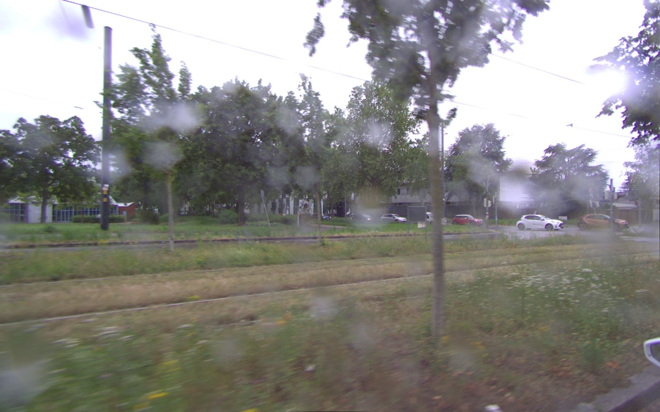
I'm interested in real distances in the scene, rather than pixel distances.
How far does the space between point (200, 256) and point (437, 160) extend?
200 feet

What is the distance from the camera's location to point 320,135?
44.2 ft

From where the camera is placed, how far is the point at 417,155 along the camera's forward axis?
1672 inches

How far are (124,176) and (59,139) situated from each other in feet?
22.4

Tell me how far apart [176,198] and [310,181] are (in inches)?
2164

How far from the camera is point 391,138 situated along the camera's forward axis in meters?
41.3

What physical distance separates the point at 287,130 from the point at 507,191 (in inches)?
2593

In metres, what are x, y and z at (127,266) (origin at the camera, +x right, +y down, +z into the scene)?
(-5.10, 1.39, 8.41)

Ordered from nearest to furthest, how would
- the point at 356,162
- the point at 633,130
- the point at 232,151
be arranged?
the point at 633,130, the point at 232,151, the point at 356,162

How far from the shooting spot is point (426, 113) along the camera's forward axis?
331 centimetres

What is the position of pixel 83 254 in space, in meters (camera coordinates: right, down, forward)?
(-6.65, 1.18, 9.02)

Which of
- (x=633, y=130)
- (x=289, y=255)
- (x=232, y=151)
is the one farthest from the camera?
(x=232, y=151)

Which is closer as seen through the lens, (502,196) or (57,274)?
(57,274)

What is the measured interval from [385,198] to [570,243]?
202ft

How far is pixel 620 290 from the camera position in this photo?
5.10m

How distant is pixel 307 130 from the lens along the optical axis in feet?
41.2

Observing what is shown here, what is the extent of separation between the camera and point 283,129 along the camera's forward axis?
12564mm

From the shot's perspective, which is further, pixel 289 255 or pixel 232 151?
pixel 232 151

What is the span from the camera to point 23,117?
30.0 metres

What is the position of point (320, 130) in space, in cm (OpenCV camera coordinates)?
(-46, -278, 1262)

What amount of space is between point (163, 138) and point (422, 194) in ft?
64.7

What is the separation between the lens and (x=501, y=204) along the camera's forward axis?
65397mm

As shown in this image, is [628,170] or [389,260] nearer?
[389,260]
